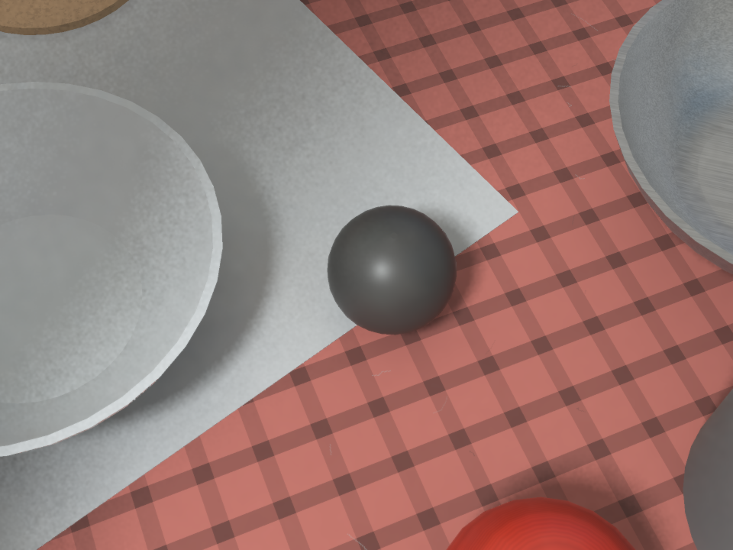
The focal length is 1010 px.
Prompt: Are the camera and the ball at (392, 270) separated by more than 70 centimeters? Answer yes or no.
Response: no

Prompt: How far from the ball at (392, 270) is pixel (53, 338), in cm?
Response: 11.9 centimeters

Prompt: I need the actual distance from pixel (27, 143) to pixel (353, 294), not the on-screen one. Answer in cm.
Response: 13.3 centimeters

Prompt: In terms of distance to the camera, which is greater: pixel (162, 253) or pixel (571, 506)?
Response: pixel (162, 253)

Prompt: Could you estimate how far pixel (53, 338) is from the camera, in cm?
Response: 33.9 centimeters

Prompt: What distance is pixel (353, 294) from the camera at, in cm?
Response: 31.9 centimeters

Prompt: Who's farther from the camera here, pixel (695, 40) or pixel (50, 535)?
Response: pixel (695, 40)

